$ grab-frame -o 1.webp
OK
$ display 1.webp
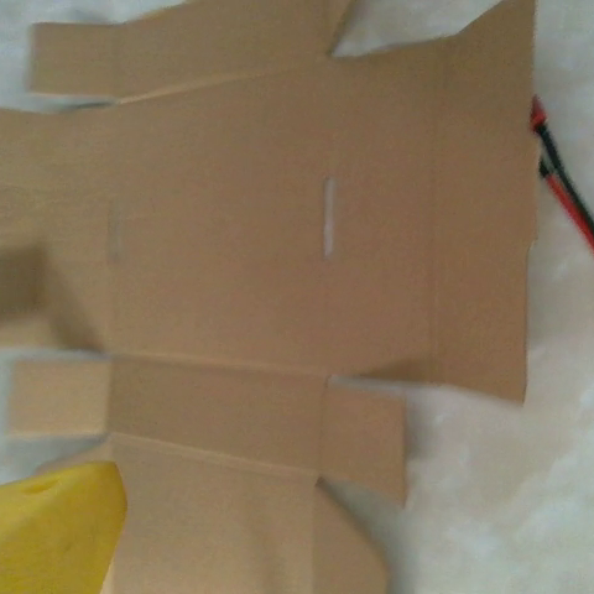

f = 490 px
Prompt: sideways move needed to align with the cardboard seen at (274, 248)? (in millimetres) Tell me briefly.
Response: It comes to 43 mm left.

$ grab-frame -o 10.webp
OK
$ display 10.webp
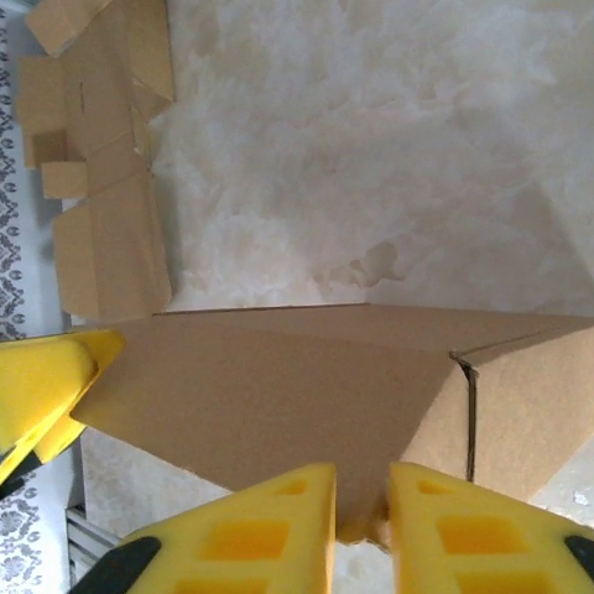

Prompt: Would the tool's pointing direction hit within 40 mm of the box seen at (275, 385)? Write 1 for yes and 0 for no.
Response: 1

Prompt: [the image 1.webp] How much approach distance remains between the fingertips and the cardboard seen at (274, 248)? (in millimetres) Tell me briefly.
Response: The cardboard seen at (274, 248): 165 mm.

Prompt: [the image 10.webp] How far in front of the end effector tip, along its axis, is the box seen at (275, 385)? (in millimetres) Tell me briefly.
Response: About 51 mm, forward only.

